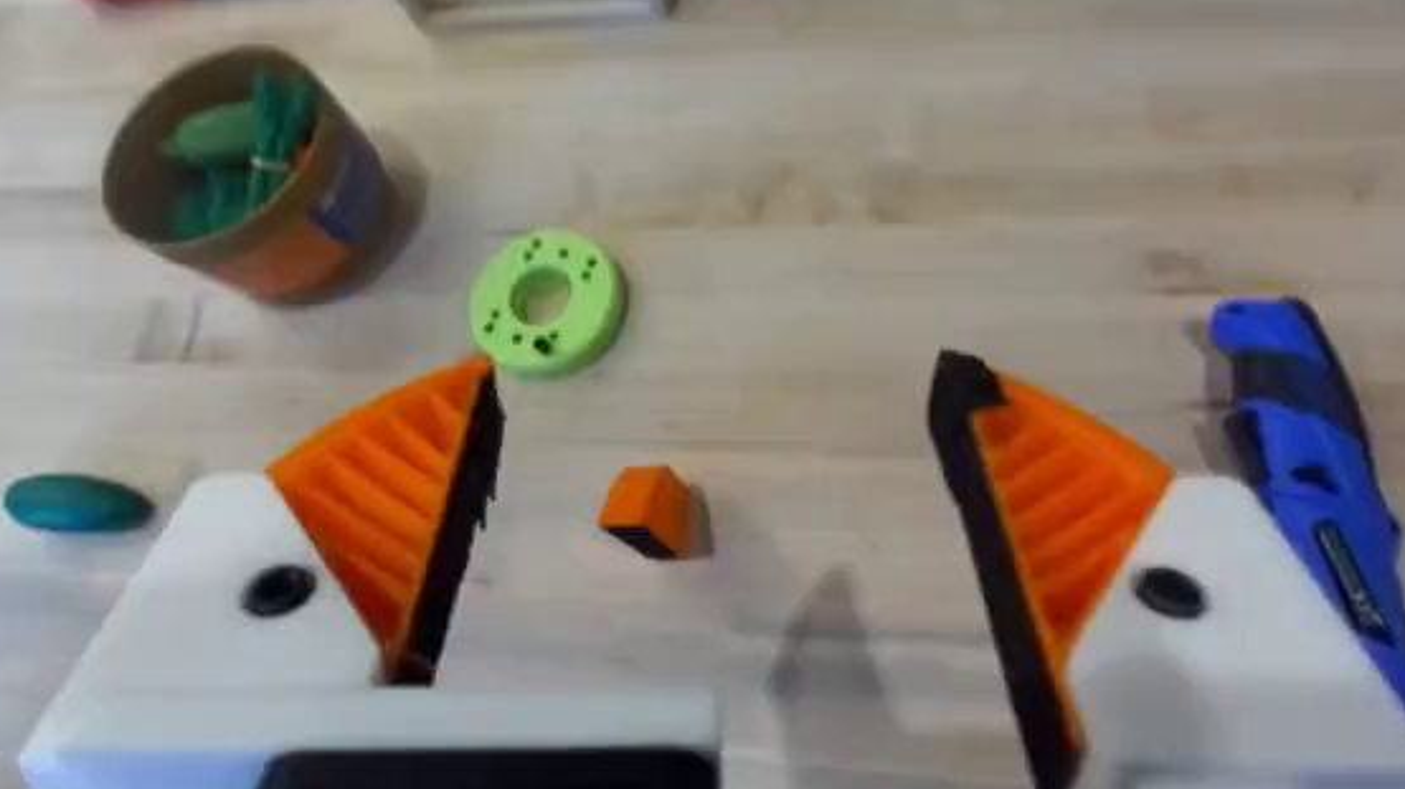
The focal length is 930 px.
[INFO] the lime-green disc est. width: 9.1 cm
[INFO] the bucket near (297,244) depth estimate: 52.4 cm
[INFO] range the lime-green disc near (546,293) to the bucket near (297,244): 14.1 cm
